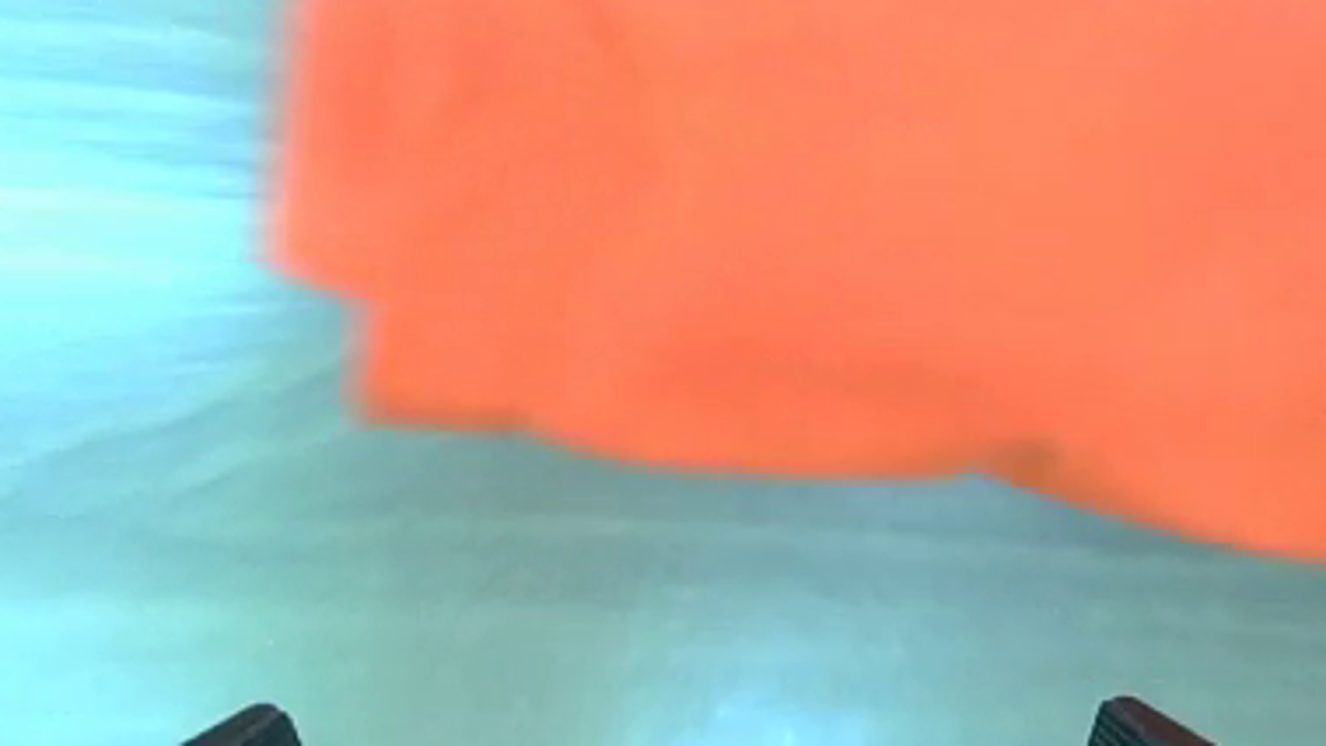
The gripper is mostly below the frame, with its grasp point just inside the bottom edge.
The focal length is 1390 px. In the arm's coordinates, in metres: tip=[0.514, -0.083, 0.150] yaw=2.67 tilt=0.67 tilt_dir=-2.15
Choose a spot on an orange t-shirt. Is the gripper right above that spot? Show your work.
Orange t-shirt: pixel (1012, 54)
Where the gripper would land: (661, 515)
Offset right in the image ≈ 0.070 m
Offset up in the image ≈ 0.088 m
Image right, in the arm's axes = (cos(yaw), sin(yaw)) = (cos(2.67), sin(2.67)) = (-0.891, 0.454)
Image up, in the arm's axes = (-sin(yaw), cos(yaw)) = (-0.454, -0.891)
Move = offset right × image right + offset up × image up = 0.070 × (-0.891, 0.454) + 0.088 × (-0.454, -0.891) = (-0.102, -0.047) m
New position = tip + move = (0.514, -0.083) + (-0.102, -0.047) = (0.412, -0.130) m
Distance to move = √((-0.102)² + (-0.047)²) = 0.112 m
Lined up (within 0.02 m)? 0.112 ≥ 0.02, so no
